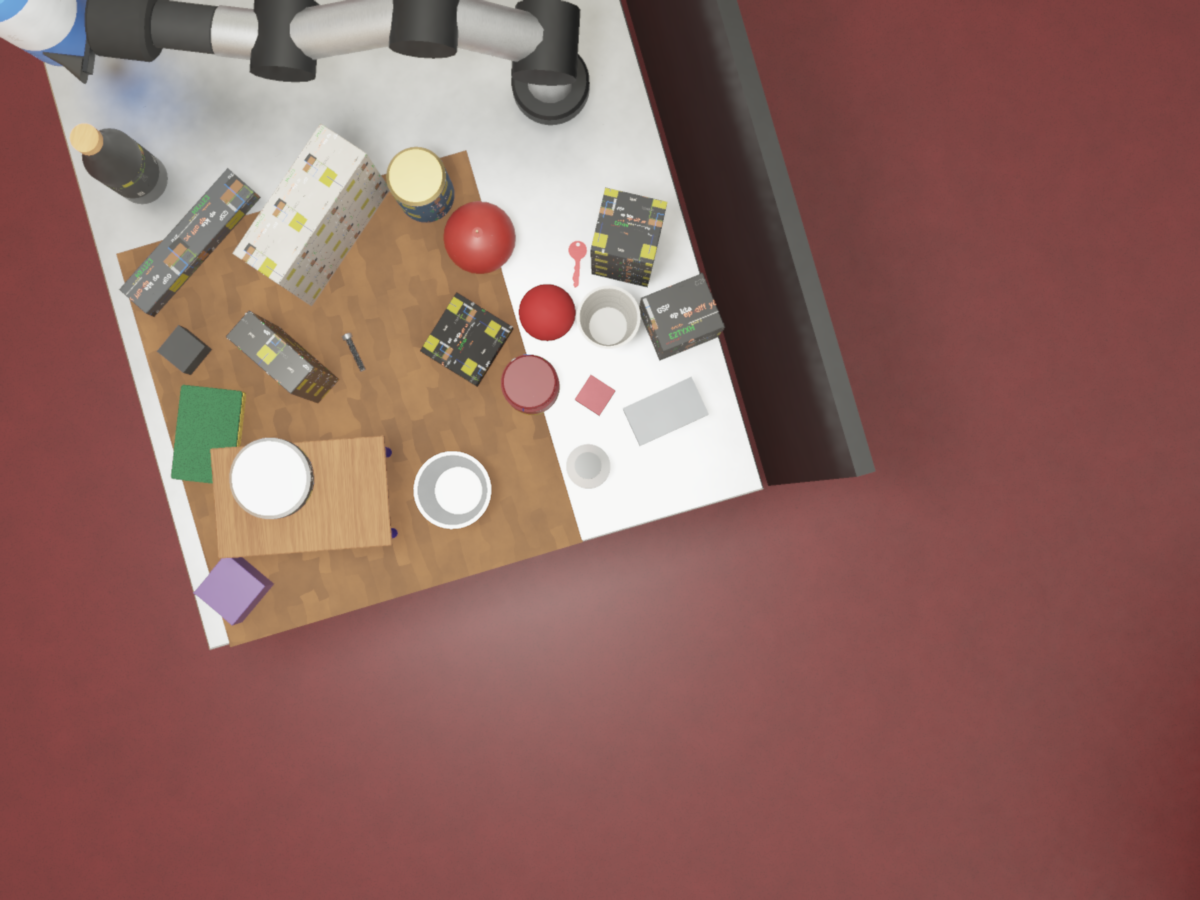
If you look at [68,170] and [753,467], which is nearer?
[753,467]

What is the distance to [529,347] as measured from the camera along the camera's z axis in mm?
2048

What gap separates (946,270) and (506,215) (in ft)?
3.25

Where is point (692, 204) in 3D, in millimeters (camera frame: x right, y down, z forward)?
(139, -369, 2644)

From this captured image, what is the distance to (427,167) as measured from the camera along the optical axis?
1931 millimetres

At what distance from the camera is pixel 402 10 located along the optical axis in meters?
1.74

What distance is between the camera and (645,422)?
200.8 cm

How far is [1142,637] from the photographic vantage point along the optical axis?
272.9 centimetres

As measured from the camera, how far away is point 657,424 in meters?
2.01

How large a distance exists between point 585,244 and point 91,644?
116.4cm

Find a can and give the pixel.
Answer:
(271, 478)

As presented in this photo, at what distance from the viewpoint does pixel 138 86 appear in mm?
2058

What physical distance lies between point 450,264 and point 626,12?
2.880 ft

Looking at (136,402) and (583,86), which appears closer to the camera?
(583,86)

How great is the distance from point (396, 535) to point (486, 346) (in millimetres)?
242

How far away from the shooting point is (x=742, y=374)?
2.63 metres

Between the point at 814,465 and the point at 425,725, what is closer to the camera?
the point at 814,465

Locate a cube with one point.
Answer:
(595, 395)

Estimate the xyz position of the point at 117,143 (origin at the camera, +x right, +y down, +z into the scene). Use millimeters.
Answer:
(-518, -329, 1885)
